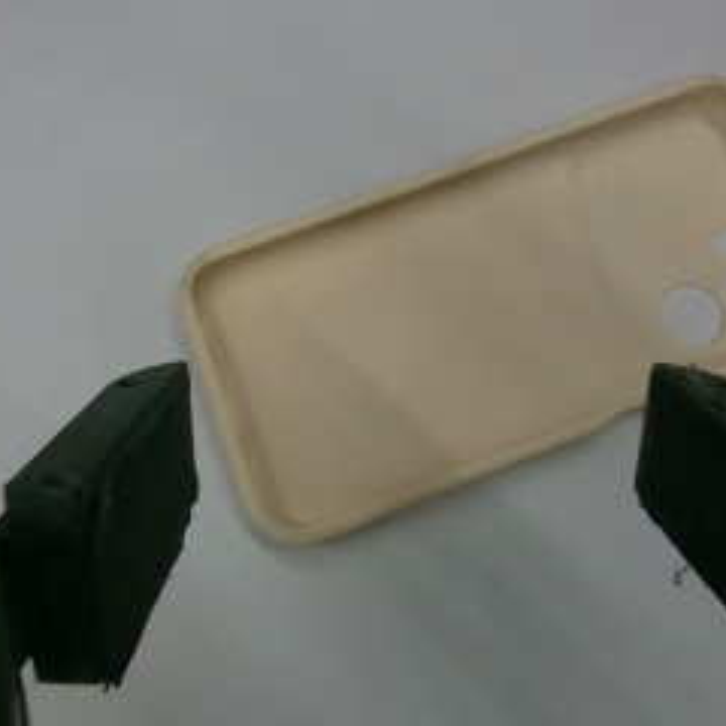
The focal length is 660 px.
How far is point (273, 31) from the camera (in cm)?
19.9
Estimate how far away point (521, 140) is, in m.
0.18
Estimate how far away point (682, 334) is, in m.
0.18
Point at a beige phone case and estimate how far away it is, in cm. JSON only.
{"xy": [506, 331], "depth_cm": 17.7}
